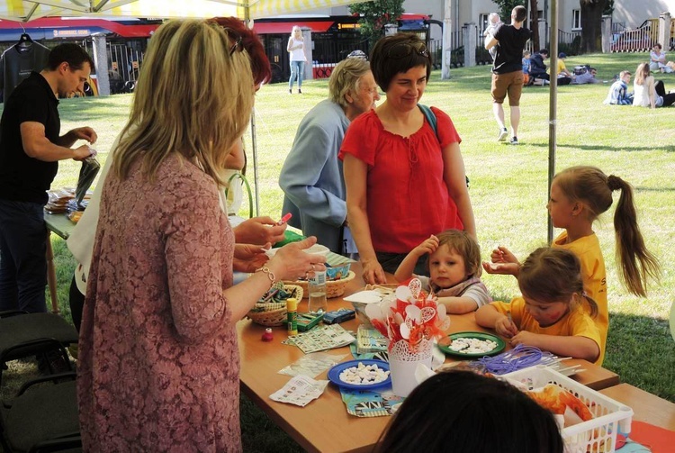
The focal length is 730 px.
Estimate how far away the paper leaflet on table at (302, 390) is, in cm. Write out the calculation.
Edges: (269, 397), (328, 381)
True size ≈ 16.7 cm
Apparent size = √((328 − 269)² + (397 − 381)²) = 61 px
Distance = focal length × true size / apparent size = 730 × 16.7 / 61 = 199.9 cm
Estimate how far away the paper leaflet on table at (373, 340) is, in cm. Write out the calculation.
Edges: (356, 340), (387, 340)
True size ≈ 10.0 cm
Apparent size = 387 − 356 = 31 px
Distance = focal length × true size / apparent size = 730 × 10.0 / 31 = 235.5 cm
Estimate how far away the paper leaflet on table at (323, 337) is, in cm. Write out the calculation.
Edges: (288, 344), (351, 331)
True size ≈ 21.0 cm
Apparent size = √((351 − 288)² + (344 − 331)²) = 64 px
Distance = focal length × true size / apparent size = 730 × 21.0 / 64 = 239.5 cm
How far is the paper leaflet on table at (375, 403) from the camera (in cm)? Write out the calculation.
Edges: (342, 400), (403, 400)
True size ≈ 16.0 cm
Apparent size = 403 − 342 = 61 px
Distance = focal length × true size / apparent size = 730 × 16.0 / 61 = 191.5 cm
